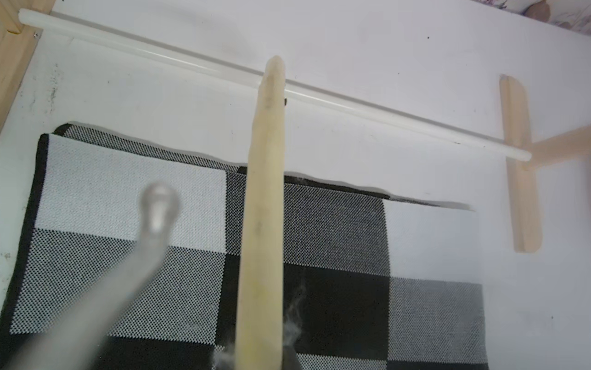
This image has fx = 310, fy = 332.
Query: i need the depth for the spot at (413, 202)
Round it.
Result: 0.36 meters
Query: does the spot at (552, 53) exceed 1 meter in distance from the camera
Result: no
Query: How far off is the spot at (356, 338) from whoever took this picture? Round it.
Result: 0.31 meters
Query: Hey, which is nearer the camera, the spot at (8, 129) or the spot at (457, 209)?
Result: the spot at (8, 129)
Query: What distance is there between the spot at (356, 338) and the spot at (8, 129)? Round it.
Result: 0.37 meters
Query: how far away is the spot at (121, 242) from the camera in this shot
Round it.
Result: 0.25 meters
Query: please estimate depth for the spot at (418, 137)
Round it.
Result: 0.40 meters
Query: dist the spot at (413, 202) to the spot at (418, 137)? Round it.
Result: 0.08 meters
